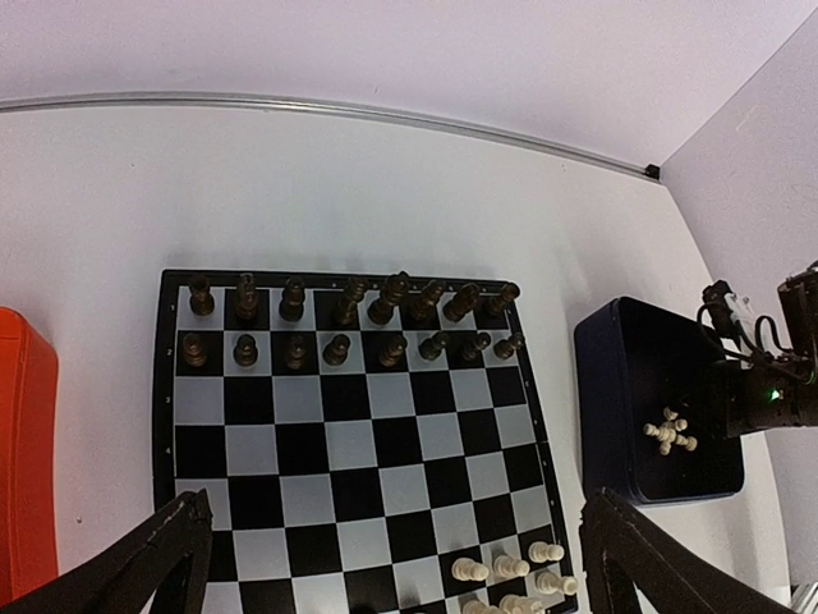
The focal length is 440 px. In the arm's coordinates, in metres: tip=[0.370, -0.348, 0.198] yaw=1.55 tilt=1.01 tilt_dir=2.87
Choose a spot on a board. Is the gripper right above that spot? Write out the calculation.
Board: at (353, 476)
Where the gripper would land: (289, 521)
Gap right in the image ~ 0.037 m
Gap up in the image ~ 0.031 m
Image right, in the arm's axes = (cos(yaw), sin(yaw)) = (cos(1.55), sin(1.55)) = (0.021, 1.000)
Image up, in the arm's axes = (-sin(yaw), cos(yaw)) = (-1.000, 0.021)
Move = gap right * image right + gap up * image up = 0.037 * (0.021, 1.000) + 0.031 * (-1.000, 0.021) = (-0.030, 0.038) m
New position = tip + move = (0.370, -0.348) + (-0.030, 0.038) = (0.340, -0.310) m
Distance to move = sqrt((-0.030)**2 + 0.038**2) = 0.048 m
Lined up (within 0.02 m)? 0.048 >= 0.02, so no
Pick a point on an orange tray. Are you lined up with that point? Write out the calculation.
Orange tray: at (27, 357)
Where the gripper would land: (289, 521)
Gap right in the image ~ -0.172 m
Gap up in the image ~ 0.062 m
Image right, in the arm's axes = (cos(yaw), sin(yaw)) = (cos(1.55), sin(1.55)) = (0.021, 1.000)
Image up, in the arm's axes = (-sin(yaw), cos(yaw)) = (-1.000, 0.021)
Move = gap right * image right + gap up * image up = -0.172 * (0.021, 1.000) + 0.062 * (-1.000, 0.021) = (-0.066, -0.171) m
New position = tip + move = (0.370, -0.348) + (-0.066, -0.171) = (0.304, -0.519) m
Distance to move = sqrt((-0.066)**2 + (-0.171)**2) = 0.183 m
Lined up (within 0.02 m)? 0.183 >= 0.02, so no
